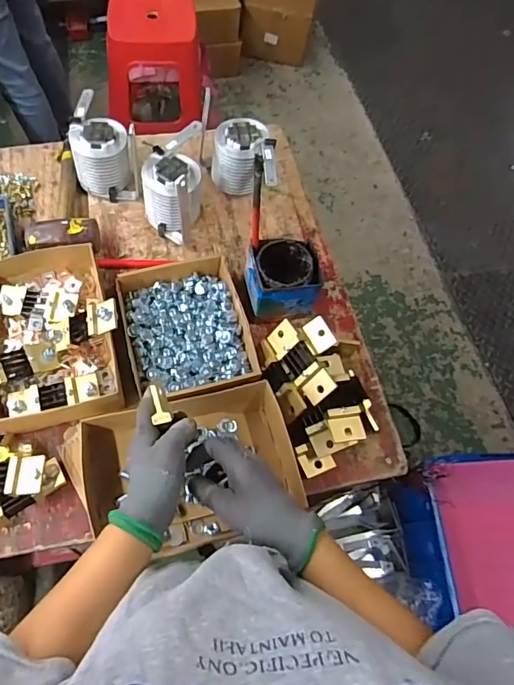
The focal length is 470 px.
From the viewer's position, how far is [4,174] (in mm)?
806

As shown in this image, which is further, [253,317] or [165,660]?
[253,317]

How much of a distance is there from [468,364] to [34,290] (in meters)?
1.475

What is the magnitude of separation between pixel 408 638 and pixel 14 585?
3.504ft

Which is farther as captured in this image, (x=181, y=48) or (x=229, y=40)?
(x=229, y=40)

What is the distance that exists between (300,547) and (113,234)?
596mm

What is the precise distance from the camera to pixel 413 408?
1603mm

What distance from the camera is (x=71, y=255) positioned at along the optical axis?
731mm

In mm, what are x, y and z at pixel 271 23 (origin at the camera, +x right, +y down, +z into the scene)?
(59, -1465, 2083)

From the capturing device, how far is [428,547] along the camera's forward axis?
126.3cm

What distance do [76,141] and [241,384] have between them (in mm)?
493

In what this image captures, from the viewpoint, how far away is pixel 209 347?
71.8cm

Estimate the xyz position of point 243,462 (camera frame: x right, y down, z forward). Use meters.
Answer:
(-0.017, 0.124, 0.497)

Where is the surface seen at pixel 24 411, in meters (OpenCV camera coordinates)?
(-0.323, 0.094, 0.617)

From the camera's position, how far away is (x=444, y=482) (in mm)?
1351

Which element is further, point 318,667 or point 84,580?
point 84,580

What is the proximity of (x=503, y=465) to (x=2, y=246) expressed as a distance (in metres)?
1.321

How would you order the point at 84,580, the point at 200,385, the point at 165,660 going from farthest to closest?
the point at 200,385 > the point at 84,580 > the point at 165,660

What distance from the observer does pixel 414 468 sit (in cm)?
126.2

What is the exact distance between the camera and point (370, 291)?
177.9cm

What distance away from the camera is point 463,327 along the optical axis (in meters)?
1.763

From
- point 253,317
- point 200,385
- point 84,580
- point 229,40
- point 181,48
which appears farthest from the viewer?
point 229,40

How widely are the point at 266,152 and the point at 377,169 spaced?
4.514ft
